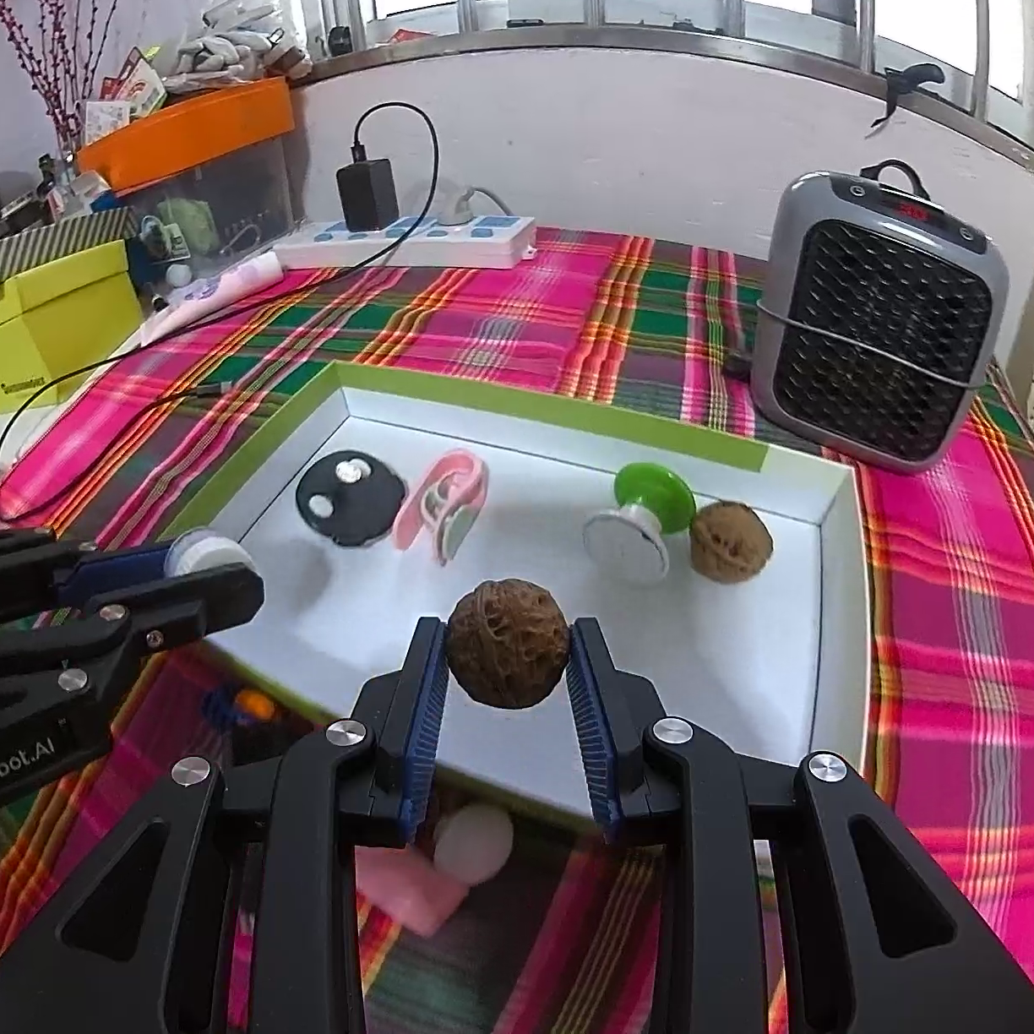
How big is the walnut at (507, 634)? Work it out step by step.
Real size ≈ 3.0 cm
Opposite edges: (507, 578), (507, 710)
Size in pixels = 710 - 578 = 132 px
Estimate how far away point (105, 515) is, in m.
0.23
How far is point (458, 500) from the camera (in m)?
0.20
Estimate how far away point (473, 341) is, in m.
0.31
